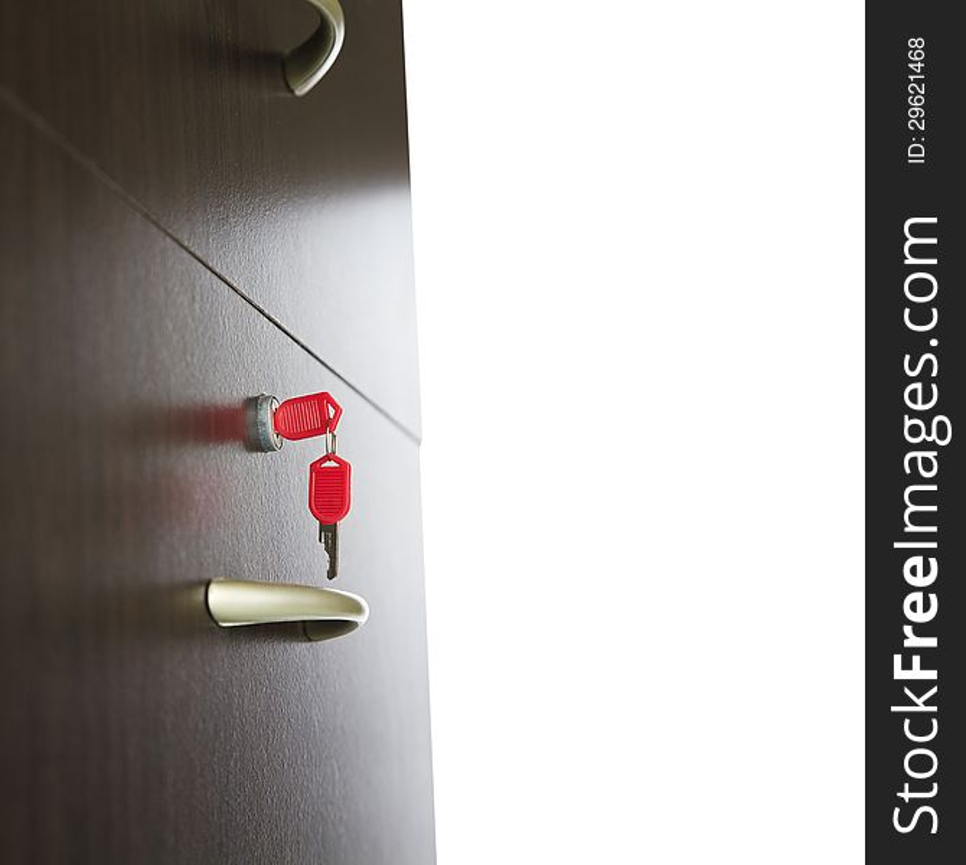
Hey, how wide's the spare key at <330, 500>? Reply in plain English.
1.8 cm, roughly.
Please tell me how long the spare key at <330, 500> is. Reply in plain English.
6.0 cm end to end.
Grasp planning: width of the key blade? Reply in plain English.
0.6 cm, roughly.
